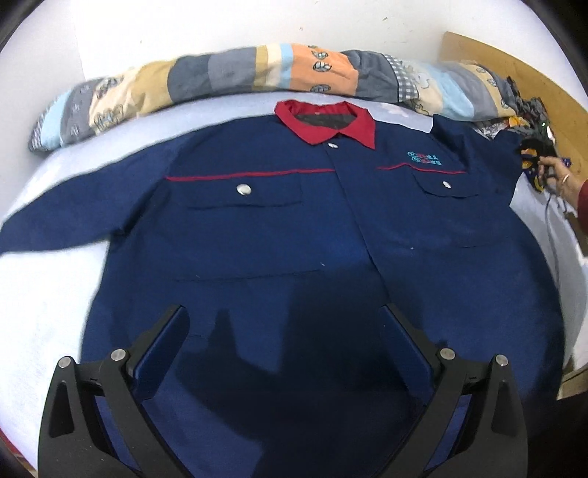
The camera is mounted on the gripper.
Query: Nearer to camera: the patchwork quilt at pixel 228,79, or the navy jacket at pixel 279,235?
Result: The navy jacket
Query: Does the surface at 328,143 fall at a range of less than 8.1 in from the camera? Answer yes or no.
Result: No
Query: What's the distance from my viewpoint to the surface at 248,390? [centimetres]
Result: 11.2 cm
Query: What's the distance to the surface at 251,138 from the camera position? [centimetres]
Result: 29.6 cm
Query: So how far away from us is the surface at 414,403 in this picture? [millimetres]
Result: 99 mm
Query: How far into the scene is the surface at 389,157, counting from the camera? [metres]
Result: 0.270 m
